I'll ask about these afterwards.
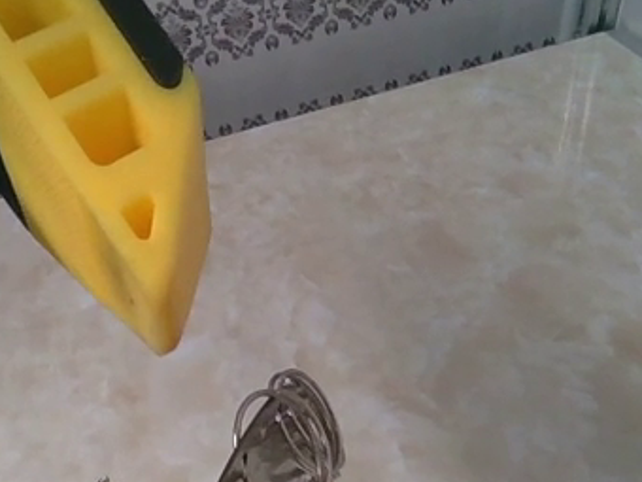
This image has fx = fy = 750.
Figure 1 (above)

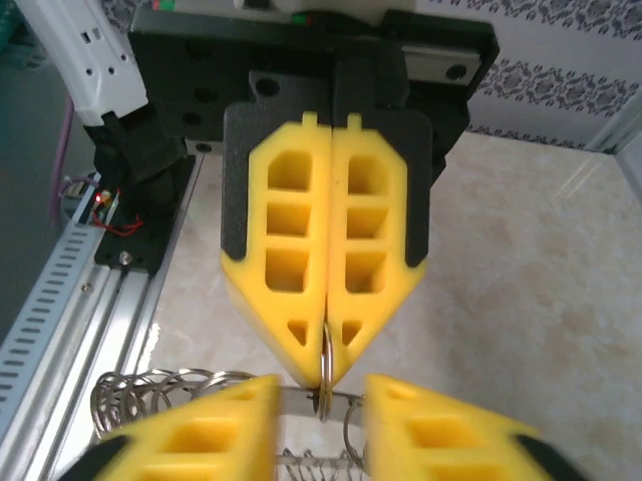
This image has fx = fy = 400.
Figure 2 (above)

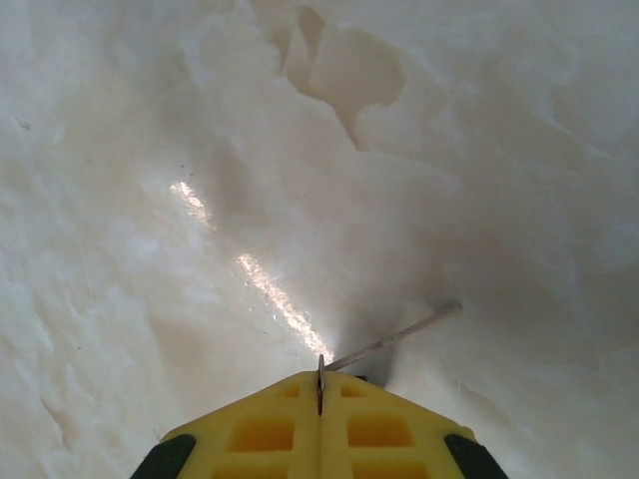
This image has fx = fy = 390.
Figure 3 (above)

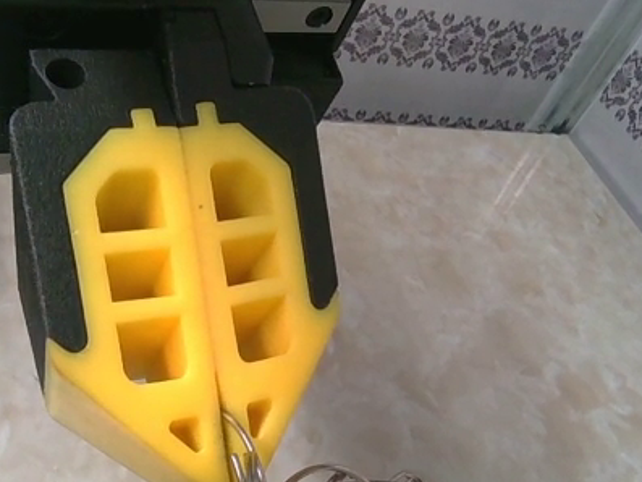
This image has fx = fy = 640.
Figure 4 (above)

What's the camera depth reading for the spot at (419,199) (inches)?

approximately 26.2 inches

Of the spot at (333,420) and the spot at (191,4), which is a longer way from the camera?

the spot at (333,420)

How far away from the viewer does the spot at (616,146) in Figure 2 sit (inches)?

approximately 29.5 inches

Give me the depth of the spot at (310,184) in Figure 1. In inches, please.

approximately 24.5 inches

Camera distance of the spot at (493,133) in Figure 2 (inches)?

approximately 30.5 inches

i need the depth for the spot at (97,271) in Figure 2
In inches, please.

approximately 17.2 inches

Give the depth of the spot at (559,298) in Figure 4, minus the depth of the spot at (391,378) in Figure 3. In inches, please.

19.2 inches

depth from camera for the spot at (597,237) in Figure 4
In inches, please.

approximately 27.8 inches

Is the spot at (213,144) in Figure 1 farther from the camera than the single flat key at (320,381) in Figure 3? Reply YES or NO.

YES

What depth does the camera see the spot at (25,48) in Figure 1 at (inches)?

approximately 4.3 inches

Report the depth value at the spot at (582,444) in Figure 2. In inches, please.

approximately 16.1 inches

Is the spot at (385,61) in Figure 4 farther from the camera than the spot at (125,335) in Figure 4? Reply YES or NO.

YES

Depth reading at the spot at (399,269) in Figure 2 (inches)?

approximately 3.8 inches

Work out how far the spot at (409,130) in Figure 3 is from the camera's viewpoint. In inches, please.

approximately 4.6 inches

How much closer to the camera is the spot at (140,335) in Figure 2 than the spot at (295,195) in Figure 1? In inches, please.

8.2 inches

